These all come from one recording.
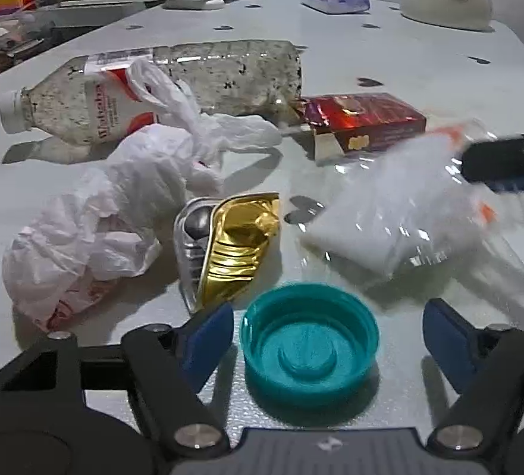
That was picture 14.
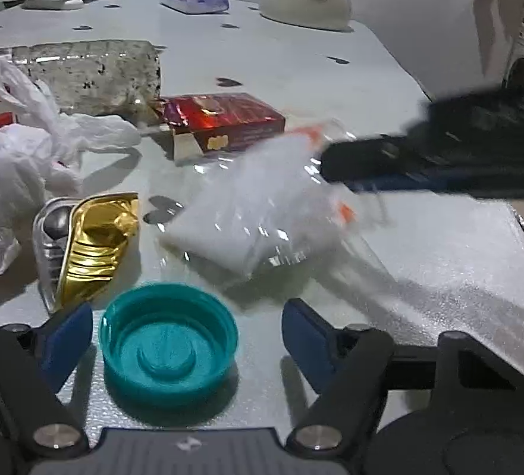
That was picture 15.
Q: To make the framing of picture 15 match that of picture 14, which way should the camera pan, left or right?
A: Left.
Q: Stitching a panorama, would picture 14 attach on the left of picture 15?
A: Yes.
